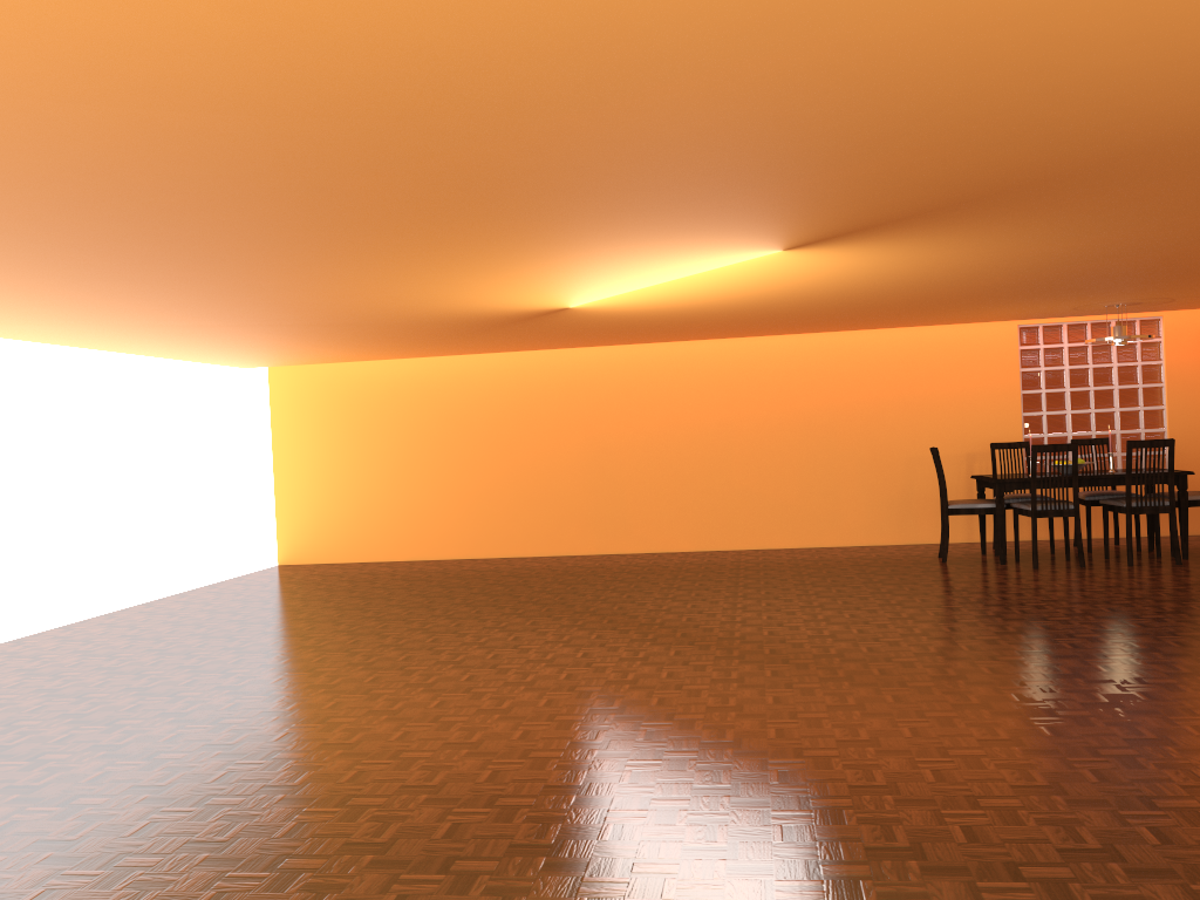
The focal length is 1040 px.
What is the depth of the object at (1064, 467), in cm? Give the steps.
Opposite edges: (1043, 471), (1101, 471)
Physical size ≈ 40.3 cm
Apparent size = 1101 − 1043 = 58 px
Depth = focal length × physical size ÷ apparent size = 1040 × 40.3 ÷ 58 = 722.6 cm
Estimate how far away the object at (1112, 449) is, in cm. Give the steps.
Opposite edges: (1112, 425), (1115, 469)
Physical size ≈ 30.3 cm
Apparent size = √((1115 − 1112)² + (469 − 425)²) = 44 px
Depth = focal length × physical size ÷ apparent size = 1040 × 30.3 ÷ 44 = 716.2 cm
